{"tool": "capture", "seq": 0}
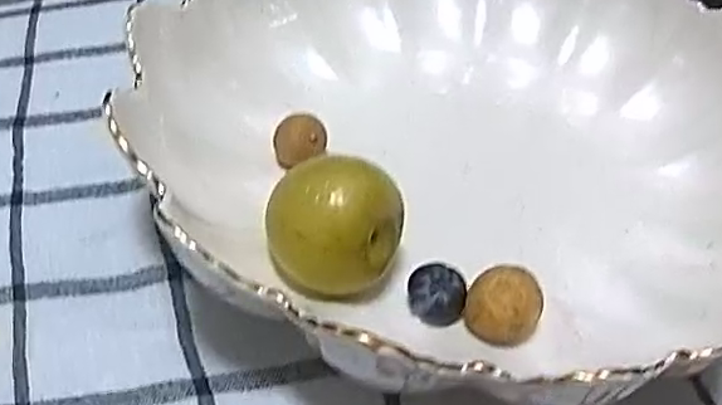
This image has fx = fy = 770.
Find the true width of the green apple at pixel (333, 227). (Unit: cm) About 4.8 centimeters.
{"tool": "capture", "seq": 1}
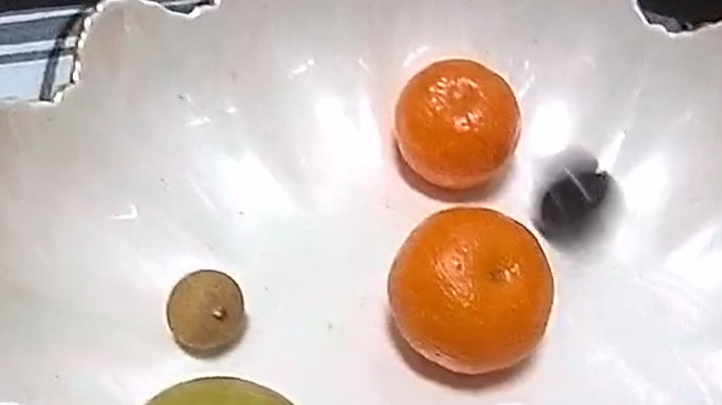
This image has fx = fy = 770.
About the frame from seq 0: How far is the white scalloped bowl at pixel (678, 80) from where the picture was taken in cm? Approximately 31.9 centimeters.
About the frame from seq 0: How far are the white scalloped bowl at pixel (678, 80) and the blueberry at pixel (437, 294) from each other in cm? Estimated: 17.5 centimeters.
